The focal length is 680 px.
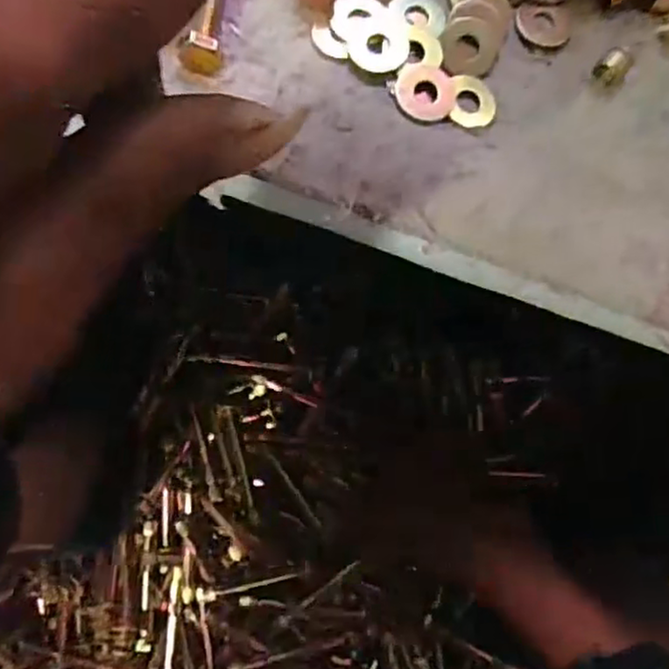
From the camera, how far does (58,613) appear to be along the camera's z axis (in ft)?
1.96

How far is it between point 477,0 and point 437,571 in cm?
46.7

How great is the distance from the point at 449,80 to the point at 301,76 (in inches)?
2.39

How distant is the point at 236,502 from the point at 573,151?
16.49 inches

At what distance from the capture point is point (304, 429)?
1.928 ft

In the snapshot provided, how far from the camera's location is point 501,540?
2.038ft

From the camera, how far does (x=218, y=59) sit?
0.861 feet

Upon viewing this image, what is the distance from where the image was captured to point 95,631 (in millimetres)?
600

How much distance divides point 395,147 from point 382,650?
452mm

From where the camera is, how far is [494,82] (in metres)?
0.28

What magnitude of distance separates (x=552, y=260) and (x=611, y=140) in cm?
6.0

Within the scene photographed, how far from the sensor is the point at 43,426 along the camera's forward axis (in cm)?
60.8

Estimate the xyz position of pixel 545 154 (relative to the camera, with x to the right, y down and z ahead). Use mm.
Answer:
(86, -73, 276)

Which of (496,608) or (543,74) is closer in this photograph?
(543,74)

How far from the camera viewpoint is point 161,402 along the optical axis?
626 millimetres

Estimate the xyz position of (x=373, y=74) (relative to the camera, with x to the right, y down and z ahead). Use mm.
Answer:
(16, -105, 273)

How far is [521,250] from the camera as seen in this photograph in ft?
0.89

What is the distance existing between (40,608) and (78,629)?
38 millimetres

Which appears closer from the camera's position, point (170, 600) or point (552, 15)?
point (552, 15)

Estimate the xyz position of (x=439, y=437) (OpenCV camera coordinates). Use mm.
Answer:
(95, 94, 615)

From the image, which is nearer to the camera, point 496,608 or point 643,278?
point 643,278
